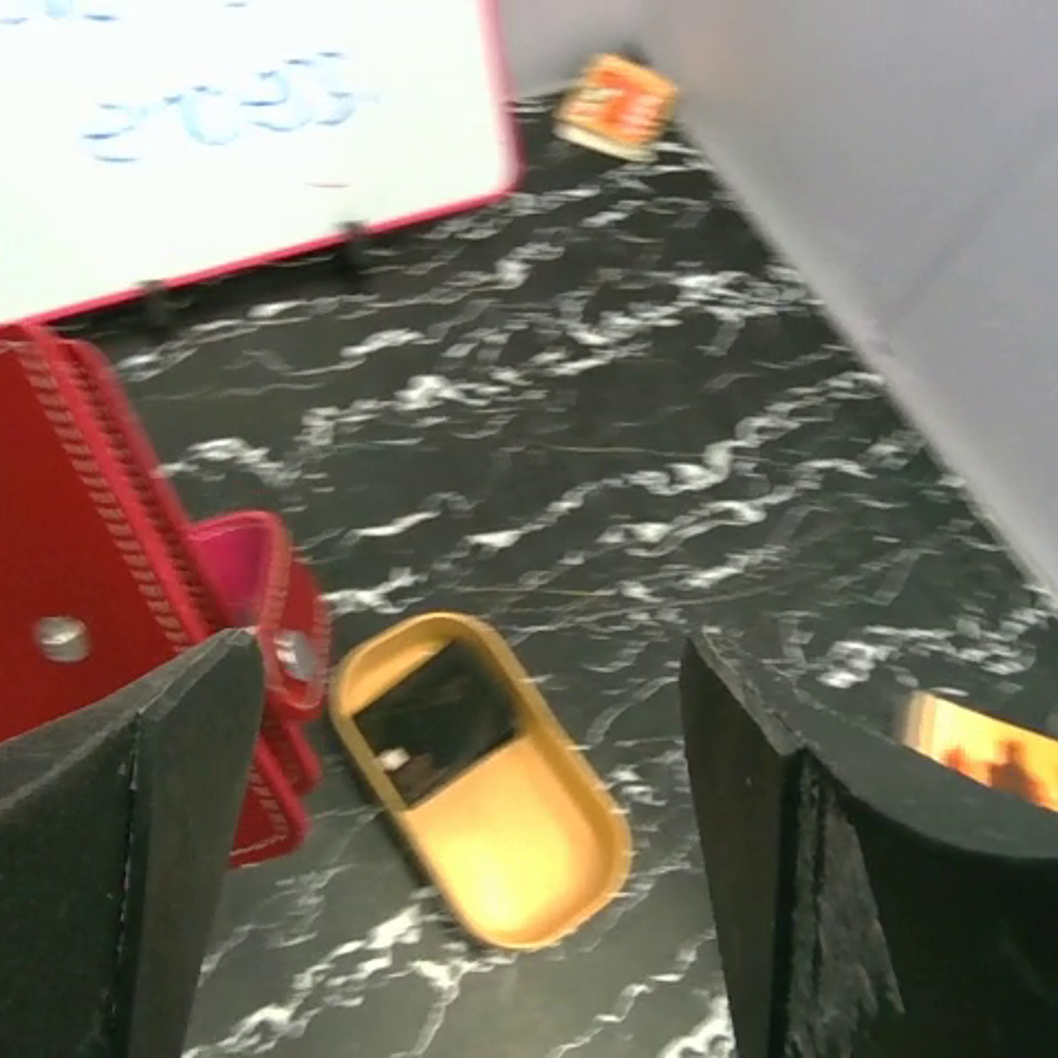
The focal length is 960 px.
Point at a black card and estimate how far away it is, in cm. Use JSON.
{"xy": [435, 726], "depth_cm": 54.6}
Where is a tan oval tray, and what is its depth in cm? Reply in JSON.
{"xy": [519, 836], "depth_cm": 54.7}
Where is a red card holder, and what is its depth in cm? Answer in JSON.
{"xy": [18, 505], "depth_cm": 16.6}
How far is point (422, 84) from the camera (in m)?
0.693
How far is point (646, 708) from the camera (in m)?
0.604
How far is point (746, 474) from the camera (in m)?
0.704
